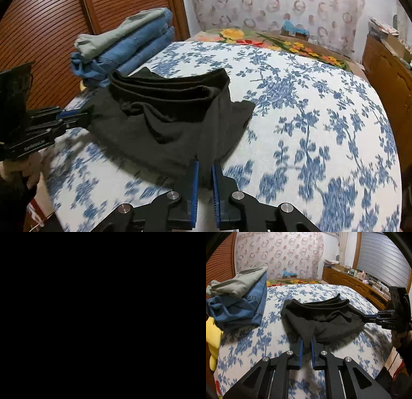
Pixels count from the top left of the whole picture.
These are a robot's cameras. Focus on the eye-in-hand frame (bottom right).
Of the pair point (311, 268) and the black pants at (322, 319), the one farther out is point (311, 268).
The range offset of point (291, 257) beyond the blue-flowered bedspread at (244, 347) is 52 inches.
Measured from the camera, point (354, 354) is 5 inches away.
Looking at point (360, 278) and point (295, 311), what sits nearer the lens is point (295, 311).
Taking depth into account, the wooden cabinet at (354, 286) and point (360, 278) are 13 inches apart.
Out of the wooden cabinet at (354, 286) and point (252, 339), closest to the camera is point (252, 339).
The range from the camera to point (322, 317) is 6 inches.
